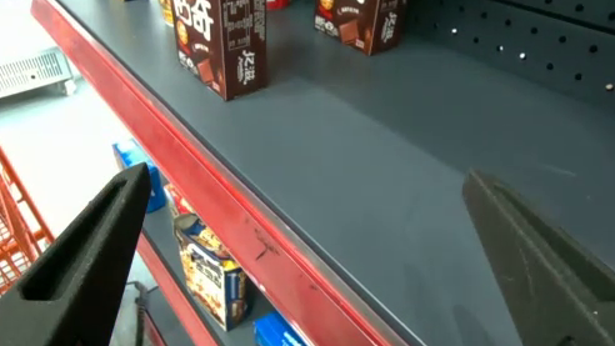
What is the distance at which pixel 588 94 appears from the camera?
0.389 m

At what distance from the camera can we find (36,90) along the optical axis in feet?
5.848

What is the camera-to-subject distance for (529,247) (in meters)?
0.093

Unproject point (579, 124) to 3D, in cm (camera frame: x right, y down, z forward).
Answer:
(23.2, -4.1, 36.8)

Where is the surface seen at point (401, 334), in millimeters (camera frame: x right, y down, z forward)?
(51, 88, 223)

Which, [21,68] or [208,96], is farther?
[21,68]

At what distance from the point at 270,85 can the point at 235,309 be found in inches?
12.38

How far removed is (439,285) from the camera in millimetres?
245

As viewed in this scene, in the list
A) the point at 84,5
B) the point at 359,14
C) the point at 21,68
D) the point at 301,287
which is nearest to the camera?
the point at 301,287

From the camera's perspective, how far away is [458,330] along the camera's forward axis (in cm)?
22.4

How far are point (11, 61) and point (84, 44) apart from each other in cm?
148.7

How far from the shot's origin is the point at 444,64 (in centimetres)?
44.5

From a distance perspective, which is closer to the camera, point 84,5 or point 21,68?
point 84,5

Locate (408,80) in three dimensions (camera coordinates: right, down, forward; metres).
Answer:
(0.099, -0.091, 0.416)

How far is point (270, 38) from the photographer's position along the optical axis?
48.2 cm

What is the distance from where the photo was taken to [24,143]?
1542 millimetres

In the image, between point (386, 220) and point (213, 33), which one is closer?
point (386, 220)

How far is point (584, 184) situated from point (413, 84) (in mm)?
170

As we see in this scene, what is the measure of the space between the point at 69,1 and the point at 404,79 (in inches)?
18.37

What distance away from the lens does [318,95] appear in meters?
0.393

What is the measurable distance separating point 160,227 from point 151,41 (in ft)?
1.201

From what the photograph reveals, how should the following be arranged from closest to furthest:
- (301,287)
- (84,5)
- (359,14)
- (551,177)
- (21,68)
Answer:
(301,287), (551,177), (359,14), (84,5), (21,68)

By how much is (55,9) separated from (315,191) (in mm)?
477
